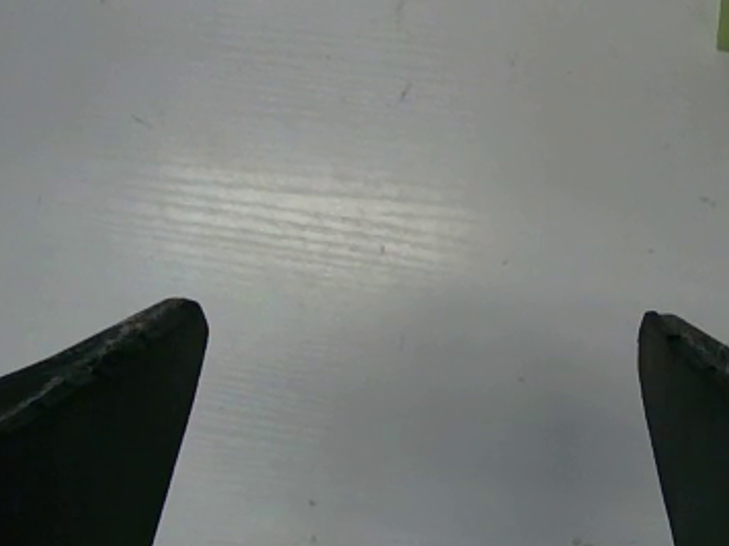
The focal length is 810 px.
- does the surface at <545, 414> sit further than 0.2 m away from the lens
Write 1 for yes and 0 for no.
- 1
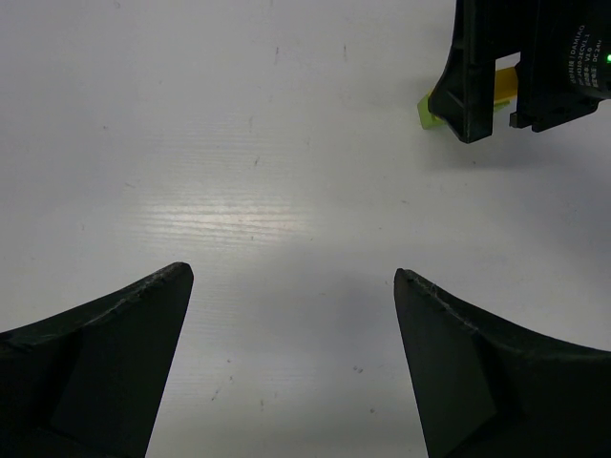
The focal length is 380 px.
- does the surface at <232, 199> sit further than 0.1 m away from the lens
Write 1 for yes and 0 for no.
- 1
